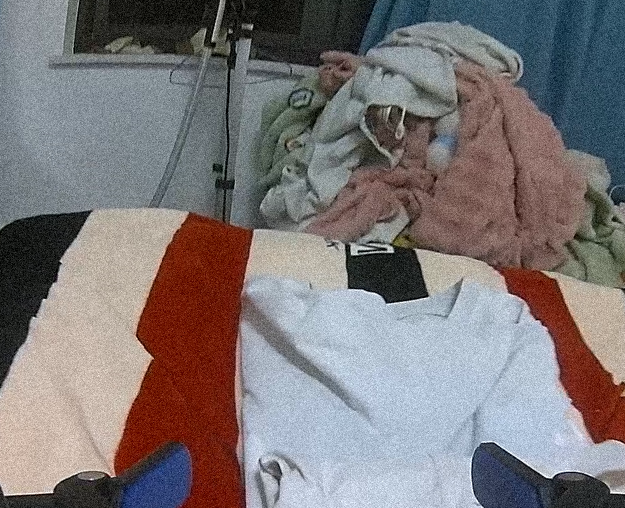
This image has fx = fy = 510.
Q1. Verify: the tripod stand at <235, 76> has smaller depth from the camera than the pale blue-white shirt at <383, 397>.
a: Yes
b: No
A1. b

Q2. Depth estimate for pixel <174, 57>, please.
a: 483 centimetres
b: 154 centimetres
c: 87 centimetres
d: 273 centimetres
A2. b

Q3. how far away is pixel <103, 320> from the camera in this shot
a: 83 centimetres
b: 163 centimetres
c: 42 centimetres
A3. c

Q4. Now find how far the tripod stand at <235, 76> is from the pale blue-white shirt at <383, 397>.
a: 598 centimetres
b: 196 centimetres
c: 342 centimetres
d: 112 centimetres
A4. d

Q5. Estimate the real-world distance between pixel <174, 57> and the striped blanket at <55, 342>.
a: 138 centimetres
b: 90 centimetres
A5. a

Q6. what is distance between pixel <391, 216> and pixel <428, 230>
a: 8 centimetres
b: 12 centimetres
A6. b

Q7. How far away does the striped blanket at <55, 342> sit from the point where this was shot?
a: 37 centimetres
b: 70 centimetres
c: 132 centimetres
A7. a

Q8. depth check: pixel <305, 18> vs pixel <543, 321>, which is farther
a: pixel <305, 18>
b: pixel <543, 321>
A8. a

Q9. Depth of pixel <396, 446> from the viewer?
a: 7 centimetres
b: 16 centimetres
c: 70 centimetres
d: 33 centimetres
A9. d

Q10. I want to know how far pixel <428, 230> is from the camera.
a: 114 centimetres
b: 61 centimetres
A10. a

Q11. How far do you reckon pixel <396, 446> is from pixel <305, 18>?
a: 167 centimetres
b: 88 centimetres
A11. a

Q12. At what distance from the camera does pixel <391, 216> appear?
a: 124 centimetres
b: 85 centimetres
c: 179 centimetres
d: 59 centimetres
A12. a

